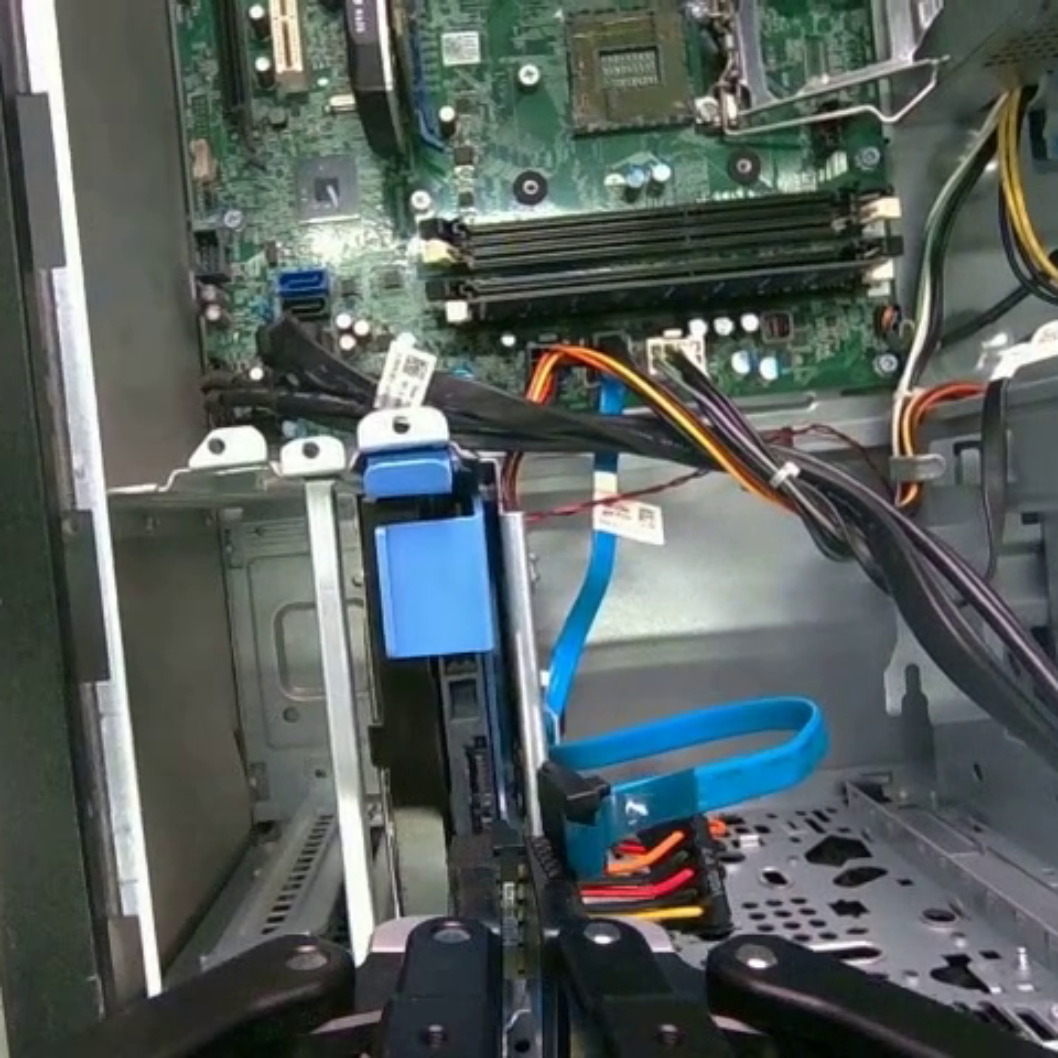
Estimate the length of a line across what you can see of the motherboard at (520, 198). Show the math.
True size: about 24.2 cm
Edges: (190, 198), (893, 198)
Apparent size = 893 - 190 = 703 px
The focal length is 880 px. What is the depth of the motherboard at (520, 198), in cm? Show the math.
Distance = focal length * true size / apparent size = 880 * 24.2 / 703 = 30.3 cm
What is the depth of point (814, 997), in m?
0.09
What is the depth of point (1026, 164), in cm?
31.5
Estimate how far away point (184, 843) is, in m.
0.23
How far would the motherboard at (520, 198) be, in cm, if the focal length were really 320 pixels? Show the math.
Distance = focal length * true size / apparent size = 320 * 24.2 / 703 = 11.0 cm
